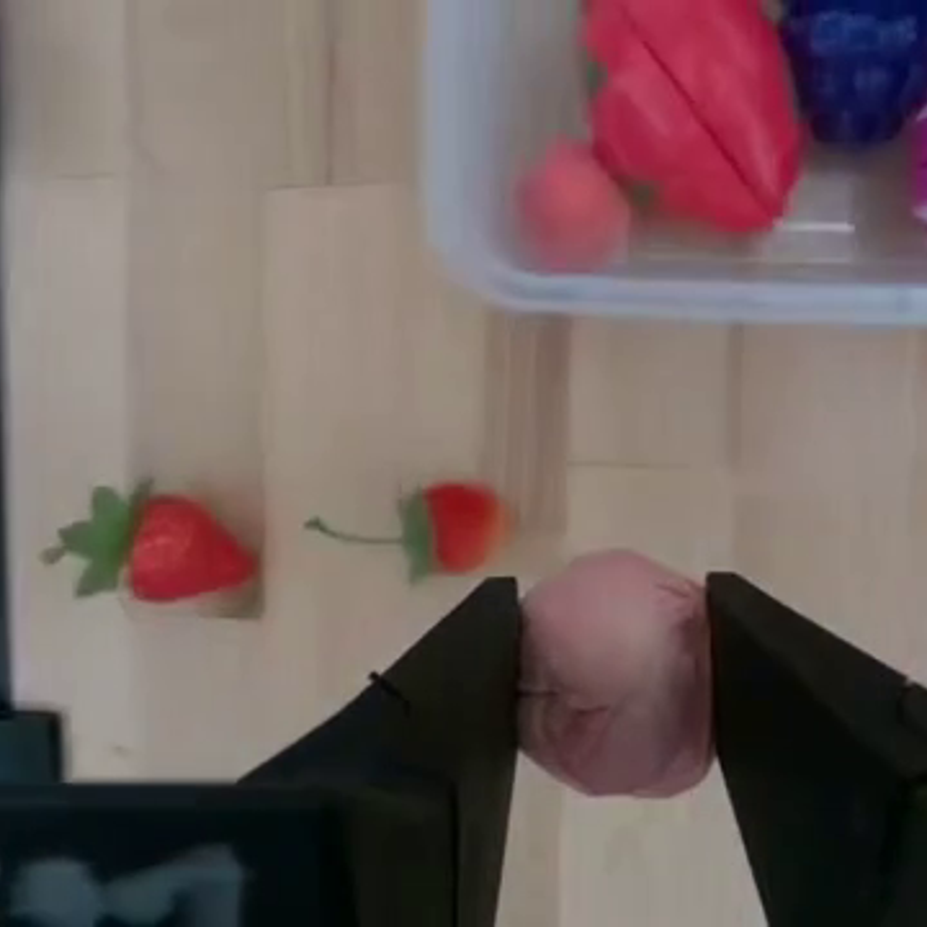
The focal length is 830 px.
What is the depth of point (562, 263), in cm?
22.2
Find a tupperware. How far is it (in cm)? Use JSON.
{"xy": [477, 155], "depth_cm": 18.9}
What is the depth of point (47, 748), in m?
0.270
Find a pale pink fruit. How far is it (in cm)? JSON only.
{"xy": [616, 709], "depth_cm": 9.5}
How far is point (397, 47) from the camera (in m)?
0.238
